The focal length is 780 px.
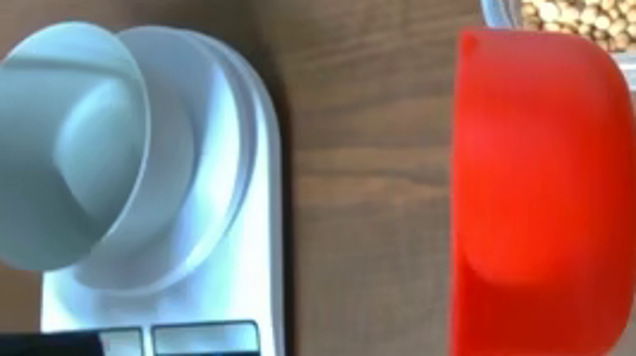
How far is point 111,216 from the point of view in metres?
0.425

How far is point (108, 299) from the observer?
0.437 m

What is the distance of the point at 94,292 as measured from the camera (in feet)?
1.453

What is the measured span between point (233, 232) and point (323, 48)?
0.356 ft

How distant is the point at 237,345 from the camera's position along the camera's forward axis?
0.392 meters

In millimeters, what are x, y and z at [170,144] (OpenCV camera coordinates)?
(-66, -15, 376)

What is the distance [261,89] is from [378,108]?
64 millimetres

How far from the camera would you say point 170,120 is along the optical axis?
1.242 feet

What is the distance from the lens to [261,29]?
0.444 m

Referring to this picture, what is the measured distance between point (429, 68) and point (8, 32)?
1.019 ft

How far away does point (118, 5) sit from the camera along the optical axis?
19.90 inches

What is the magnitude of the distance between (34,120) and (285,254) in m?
0.148

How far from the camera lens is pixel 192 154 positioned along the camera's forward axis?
15.49 inches

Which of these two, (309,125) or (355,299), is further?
(309,125)

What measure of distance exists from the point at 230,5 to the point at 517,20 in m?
0.208

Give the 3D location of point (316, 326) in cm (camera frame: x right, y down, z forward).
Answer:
(0.1, 7.5, 39.4)

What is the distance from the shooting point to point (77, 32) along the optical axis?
39.2 cm

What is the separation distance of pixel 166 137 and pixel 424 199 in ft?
0.405

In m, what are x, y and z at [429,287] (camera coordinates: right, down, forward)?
(0.054, 0.052, 0.365)
